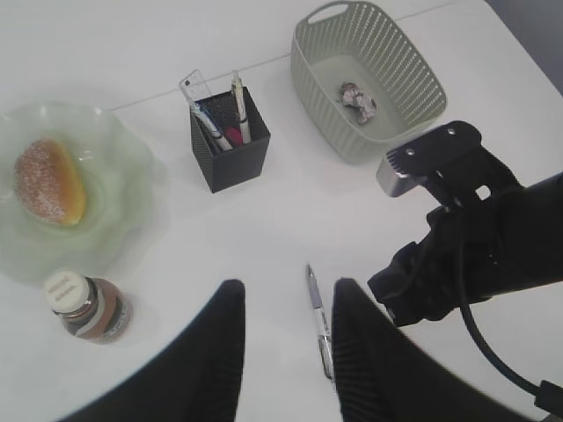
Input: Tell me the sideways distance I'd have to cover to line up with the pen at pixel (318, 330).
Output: right: 3.9 cm
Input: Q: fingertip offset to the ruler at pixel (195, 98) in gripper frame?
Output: left: 10.2 cm, up: 0.2 cm, forward: 39.1 cm
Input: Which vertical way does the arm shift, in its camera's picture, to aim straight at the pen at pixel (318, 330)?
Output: down
